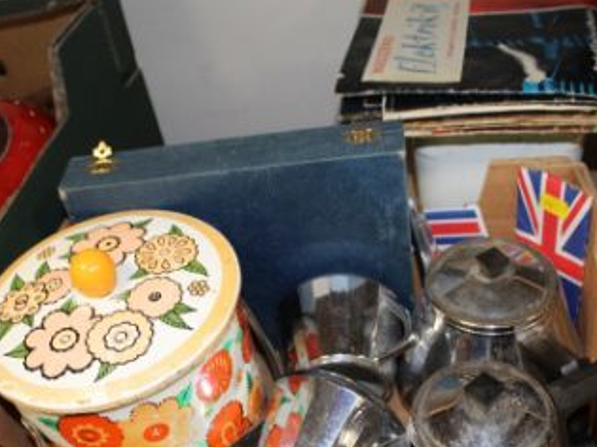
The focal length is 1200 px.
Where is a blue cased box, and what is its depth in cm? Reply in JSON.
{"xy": [275, 203], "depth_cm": 84.8}
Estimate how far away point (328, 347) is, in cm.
83.6
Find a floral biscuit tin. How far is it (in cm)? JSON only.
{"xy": [129, 351], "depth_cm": 73.9}
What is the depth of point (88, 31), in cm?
98.5
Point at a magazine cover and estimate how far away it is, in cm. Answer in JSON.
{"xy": [480, 50], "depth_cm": 93.4}
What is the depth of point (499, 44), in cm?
93.9
